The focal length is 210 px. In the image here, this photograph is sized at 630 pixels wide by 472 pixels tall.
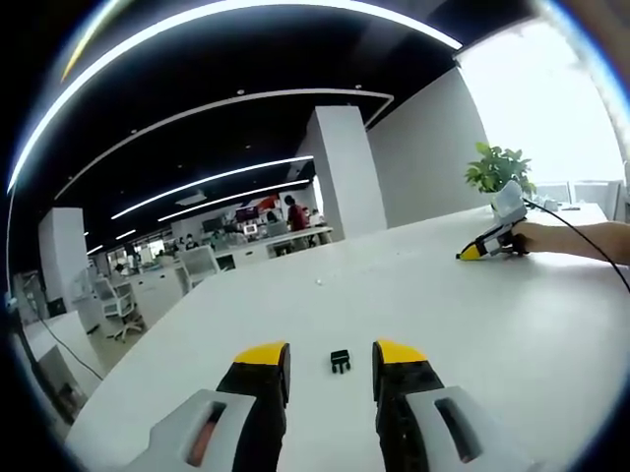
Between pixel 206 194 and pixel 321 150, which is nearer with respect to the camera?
pixel 321 150

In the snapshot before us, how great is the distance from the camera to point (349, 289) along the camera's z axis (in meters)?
0.373

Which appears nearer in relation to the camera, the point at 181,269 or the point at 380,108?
the point at 181,269

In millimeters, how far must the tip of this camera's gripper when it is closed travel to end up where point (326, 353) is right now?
108

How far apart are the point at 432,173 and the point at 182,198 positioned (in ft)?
18.083

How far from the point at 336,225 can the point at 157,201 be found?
4.524 metres

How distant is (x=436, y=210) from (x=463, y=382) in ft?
10.979

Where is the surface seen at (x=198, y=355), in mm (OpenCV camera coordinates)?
(-173, 148, 221)

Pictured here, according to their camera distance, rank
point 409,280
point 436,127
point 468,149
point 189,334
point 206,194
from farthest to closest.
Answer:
point 206,194 → point 436,127 → point 468,149 → point 409,280 → point 189,334

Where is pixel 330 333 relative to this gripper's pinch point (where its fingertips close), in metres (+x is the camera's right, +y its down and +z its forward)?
(0.010, 0.057, 0.123)

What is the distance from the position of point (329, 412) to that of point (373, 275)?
314mm

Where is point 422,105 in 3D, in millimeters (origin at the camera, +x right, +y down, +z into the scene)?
(1544, -2240, 2441)

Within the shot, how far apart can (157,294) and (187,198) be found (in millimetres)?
3304

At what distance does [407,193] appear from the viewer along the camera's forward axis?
348.7 centimetres

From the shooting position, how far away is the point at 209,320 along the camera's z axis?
331 mm

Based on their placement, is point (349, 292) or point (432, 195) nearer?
point (349, 292)

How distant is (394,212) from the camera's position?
156.44 inches

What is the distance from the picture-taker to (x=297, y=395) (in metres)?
0.153

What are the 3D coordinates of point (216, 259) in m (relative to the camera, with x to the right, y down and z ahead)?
(-1.341, 0.133, 2.343)

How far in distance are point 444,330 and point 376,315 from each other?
9.9 cm

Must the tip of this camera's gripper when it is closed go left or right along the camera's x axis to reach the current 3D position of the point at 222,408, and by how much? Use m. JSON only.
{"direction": "left", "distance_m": 0.031}

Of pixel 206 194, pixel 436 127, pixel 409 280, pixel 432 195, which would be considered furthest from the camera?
pixel 206 194

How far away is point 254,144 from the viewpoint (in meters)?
3.641

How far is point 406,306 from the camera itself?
10.78 inches

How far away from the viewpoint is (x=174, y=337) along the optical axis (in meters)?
0.269

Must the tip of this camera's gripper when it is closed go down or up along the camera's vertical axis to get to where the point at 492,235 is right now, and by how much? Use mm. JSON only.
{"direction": "up", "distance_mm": 76}

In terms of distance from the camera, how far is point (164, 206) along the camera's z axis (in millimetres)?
4243
